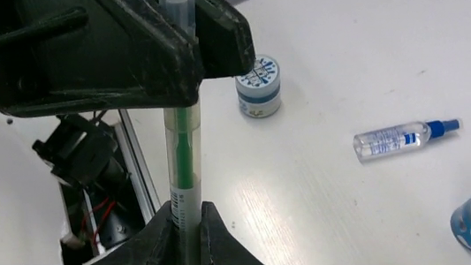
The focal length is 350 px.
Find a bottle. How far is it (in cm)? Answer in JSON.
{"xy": [408, 136], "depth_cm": 43.8}
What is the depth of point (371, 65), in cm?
53.0
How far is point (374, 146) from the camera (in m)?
0.448
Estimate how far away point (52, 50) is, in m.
0.105
